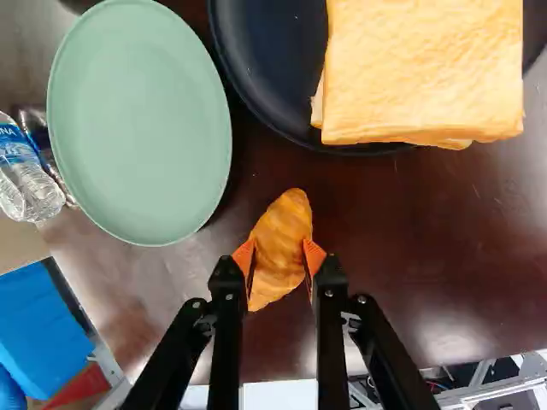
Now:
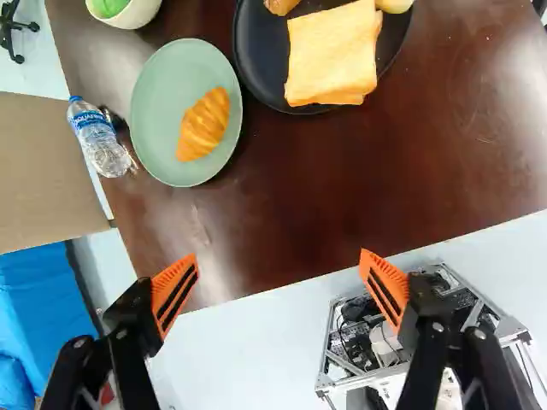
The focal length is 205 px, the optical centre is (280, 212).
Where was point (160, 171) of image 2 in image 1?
[108, 216]
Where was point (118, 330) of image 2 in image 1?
on the gripper
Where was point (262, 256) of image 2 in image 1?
[269, 341]
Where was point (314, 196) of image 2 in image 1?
[351, 276]
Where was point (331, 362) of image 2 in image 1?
hidden
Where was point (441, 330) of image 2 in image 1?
on the gripper
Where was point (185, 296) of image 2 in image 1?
moved
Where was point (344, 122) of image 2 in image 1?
[413, 169]
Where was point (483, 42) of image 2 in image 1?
out of view
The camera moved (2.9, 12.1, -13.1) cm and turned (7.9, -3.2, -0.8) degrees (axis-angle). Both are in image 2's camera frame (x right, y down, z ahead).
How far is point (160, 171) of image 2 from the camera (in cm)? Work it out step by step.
In image 1: (108, 216)
Lens distortion: small
Without the rotation = (108, 216) rotated by (-7.9, 3.2, 0.8) degrees = (125, 241)
Shift in y = 241 − 171 = 70 px
Pixels from centre = 241 − 212 = 29 px
Depth = (focal length × move down − pixels from centre × move ahead) / shift = (205 × 12.1 − 29 × (-13.1)) / 70 = (2480.5 − (-379.9)) / 70 = 2860.4 / 70 = 40.9 cm
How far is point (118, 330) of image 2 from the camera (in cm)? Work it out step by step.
In image 1: it moves with the camera, so can't triangulate
Depth ≈ 10.2 cm
